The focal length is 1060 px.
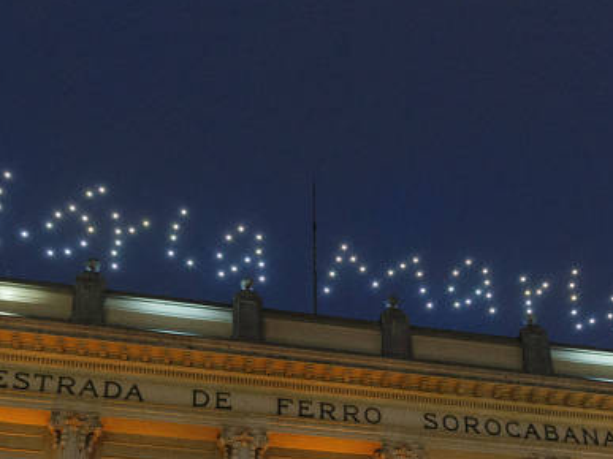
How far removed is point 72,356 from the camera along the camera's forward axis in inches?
1075

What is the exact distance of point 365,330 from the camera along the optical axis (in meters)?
30.8

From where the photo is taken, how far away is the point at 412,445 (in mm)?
28257

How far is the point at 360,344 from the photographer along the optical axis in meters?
30.5

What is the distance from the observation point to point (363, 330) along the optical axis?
30.8 meters

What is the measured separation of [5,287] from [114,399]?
462cm

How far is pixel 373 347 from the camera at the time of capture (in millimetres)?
30541

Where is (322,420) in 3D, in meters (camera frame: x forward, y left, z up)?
(28.14, -0.43, -5.09)

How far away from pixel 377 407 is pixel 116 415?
276 inches

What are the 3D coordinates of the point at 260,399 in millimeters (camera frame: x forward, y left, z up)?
(28085, 1206, -4515)

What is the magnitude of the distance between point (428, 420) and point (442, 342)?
3.09 m

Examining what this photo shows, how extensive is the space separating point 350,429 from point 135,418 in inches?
223

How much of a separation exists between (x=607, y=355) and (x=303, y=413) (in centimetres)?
1060

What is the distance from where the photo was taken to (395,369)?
28.8 m

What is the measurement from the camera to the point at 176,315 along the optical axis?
29692 millimetres

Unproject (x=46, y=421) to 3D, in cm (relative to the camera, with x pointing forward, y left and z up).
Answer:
(2675, 647, -481)

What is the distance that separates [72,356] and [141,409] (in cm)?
222

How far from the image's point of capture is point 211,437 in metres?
27.6
